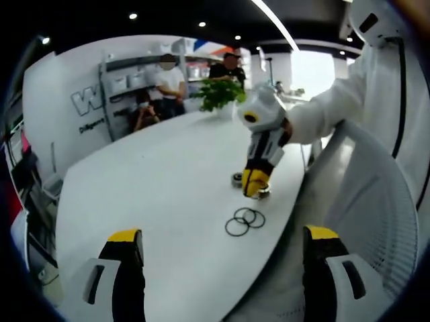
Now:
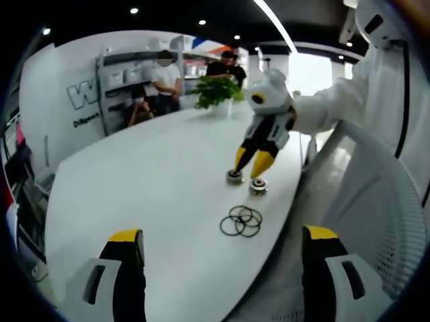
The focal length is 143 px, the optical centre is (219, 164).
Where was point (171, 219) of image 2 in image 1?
[179, 222]
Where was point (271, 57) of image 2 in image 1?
[272, 56]
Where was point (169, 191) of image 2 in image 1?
[177, 195]
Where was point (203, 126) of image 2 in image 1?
[208, 129]
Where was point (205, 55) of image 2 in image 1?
[207, 57]
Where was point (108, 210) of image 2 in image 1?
[118, 214]
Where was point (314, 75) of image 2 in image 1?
[317, 72]
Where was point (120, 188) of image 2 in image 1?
[129, 193]
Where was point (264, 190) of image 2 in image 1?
[267, 192]
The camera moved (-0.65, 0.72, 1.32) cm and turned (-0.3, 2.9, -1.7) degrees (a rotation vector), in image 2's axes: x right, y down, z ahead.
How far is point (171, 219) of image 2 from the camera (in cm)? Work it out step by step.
Match in image 1: (179, 222)
Lens distortion: too large to triangulate
Estimated depth: about 24.7 cm
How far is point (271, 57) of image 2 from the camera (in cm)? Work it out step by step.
Match in image 1: (272, 56)
Lens distortion: too large to triangulate
Estimated depth: about 386.5 cm
